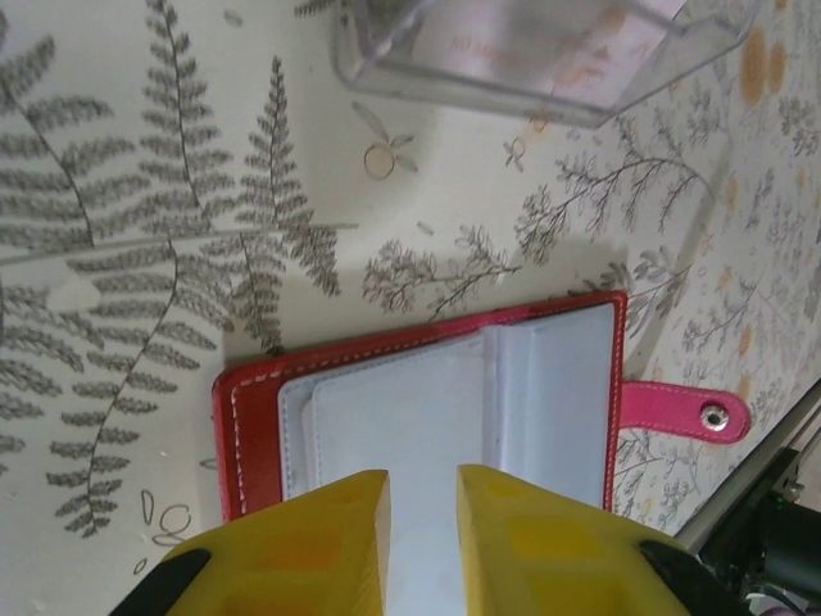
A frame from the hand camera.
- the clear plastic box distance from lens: 13.9 centimetres
